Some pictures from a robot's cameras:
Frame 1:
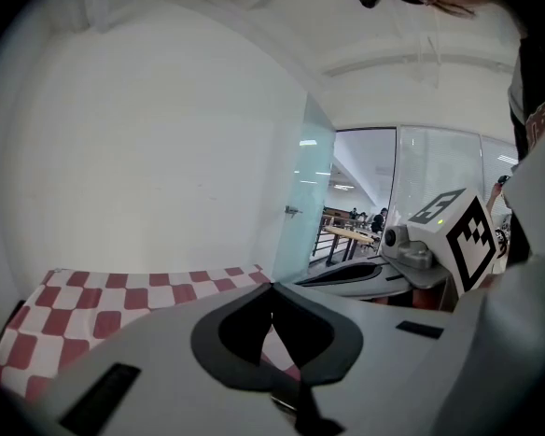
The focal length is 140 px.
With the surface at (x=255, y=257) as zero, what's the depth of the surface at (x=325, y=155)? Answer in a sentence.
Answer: Taking the surface at (x=255, y=257) as the reference, the surface at (x=325, y=155) is farther away by 0.32 m.
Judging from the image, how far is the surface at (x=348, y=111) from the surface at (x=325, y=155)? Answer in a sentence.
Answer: The distance separating the surface at (x=348, y=111) and the surface at (x=325, y=155) is roughly 0.90 m.
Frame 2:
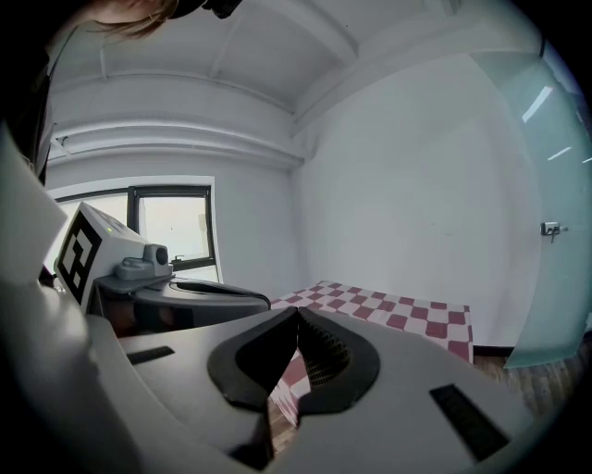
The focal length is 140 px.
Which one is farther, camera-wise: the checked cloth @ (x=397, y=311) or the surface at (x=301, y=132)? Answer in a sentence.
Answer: Of the checked cloth @ (x=397, y=311) and the surface at (x=301, y=132), the camera is farther from the surface at (x=301, y=132).
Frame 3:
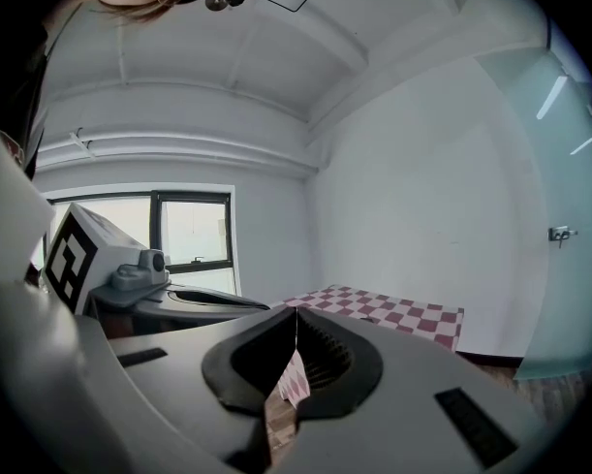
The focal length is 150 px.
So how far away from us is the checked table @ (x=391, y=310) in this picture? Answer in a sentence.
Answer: The checked table @ (x=391, y=310) appears at a camera distance of 0.56 m.
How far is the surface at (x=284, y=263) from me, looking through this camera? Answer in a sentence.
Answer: The range from the camera to the surface at (x=284, y=263) is 1.85 m.
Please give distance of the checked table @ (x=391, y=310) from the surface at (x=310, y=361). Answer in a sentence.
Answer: As the crow flies, the checked table @ (x=391, y=310) to the surface at (x=310, y=361) is 0.70 m.
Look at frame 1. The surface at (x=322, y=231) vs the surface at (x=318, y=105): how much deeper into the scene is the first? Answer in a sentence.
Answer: The offset in depth of the surface at (x=322, y=231) relative to the surface at (x=318, y=105) is 1.51 m.
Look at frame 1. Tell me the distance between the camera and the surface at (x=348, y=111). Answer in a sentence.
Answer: The distance between the lens and the surface at (x=348, y=111) is 1.69 m.
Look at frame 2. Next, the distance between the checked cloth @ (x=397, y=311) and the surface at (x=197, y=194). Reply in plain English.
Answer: Straight-line distance, the checked cloth @ (x=397, y=311) to the surface at (x=197, y=194): 1.97 m.
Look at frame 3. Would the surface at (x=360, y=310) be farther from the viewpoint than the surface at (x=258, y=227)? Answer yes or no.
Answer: No.
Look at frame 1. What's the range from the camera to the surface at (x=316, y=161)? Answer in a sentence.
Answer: In camera coordinates, the surface at (x=316, y=161) has a depth of 1.64 m.
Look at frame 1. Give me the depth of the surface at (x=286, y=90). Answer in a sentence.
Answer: The surface at (x=286, y=90) lies at roughly 1.17 m from the camera.
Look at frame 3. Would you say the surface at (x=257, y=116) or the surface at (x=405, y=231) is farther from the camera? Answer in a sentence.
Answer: When the surface at (x=257, y=116) and the surface at (x=405, y=231) are compared by camera distance, the farther is the surface at (x=257, y=116).
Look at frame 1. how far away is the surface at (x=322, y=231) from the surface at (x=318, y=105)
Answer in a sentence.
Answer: The surface at (x=322, y=231) lies at a distance from the surface at (x=318, y=105) of about 2.30 m.
